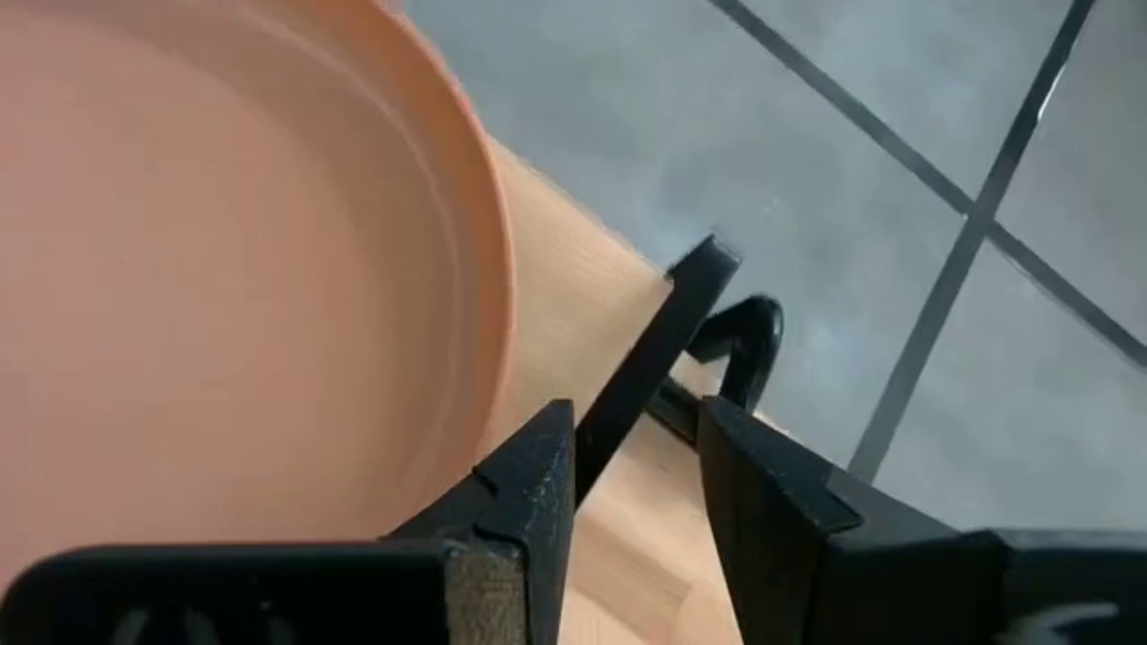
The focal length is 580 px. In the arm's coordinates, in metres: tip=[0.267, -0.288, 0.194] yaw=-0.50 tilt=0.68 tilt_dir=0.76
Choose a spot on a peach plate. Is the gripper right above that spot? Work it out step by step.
Peach plate: at (215, 287)
Going straight down, the gripper lands at: (598, 437)
Gap right in the picture ≈ -0.094 m
Gap up in the picture ≈ 0.036 m
Picture right, in the arm's axes = (cos(yaw), sin(yaw)) = (cos(-0.50), sin(-0.50)) = (0.878, -0.479)
Picture up, in the arm's axes = (-sin(yaw), cos(yaw)) = (0.479, 0.878)
Move = gap right · picture right + gap up · picture up = -0.094 · (0.878, -0.479) + 0.036 · (0.479, 0.878) = (-0.065, 0.077) m
New position = tip + move = (0.267, -0.288) + (-0.065, 0.077) = (0.202, -0.211) m
Distance to move = √((-0.065)² + 0.077²) = 0.101 m
Lined up (within 0.02 m)? 0.101 ≥ 0.02, so no
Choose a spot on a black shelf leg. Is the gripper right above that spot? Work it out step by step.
Black shelf leg: at (655, 350)
Going straight down, the gripper lands at: (598, 437)
Gap right in the picture ≈ 0.014 m
Gap up in the picture ≈ 0.022 m
Picture right, in the arm's axes = (cos(yaw), sin(yaw)) = (cos(-0.50), sin(-0.50)) = (0.878, -0.479)
Picture up, in the arm's axes = (-sin(yaw), cos(yaw)) = (0.479, 0.878)
Move = gap right · picture right + gap up · picture up = 0.014 · (0.878, -0.479) + 0.022 · (0.479, 0.878) = (0.023, 0.013) m
New position = tip + move = (0.267, -0.288) + (0.023, 0.013) = (0.290, -0.275) m
Distance to move = √(0.023² + 0.013²) = 0.026 m
Lined up (within 0.02 m)? 0.026 ≥ 0.02, so no
